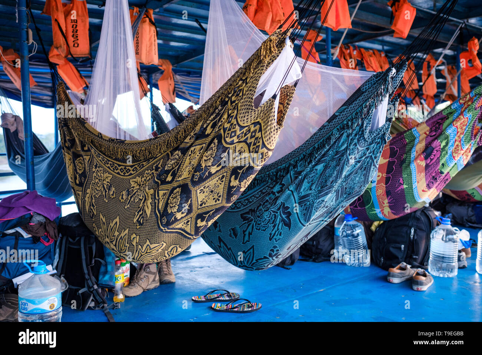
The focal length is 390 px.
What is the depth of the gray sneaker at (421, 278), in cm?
240.8
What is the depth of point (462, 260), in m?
2.863
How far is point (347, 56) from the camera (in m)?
4.574
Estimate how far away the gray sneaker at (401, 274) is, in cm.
256.1
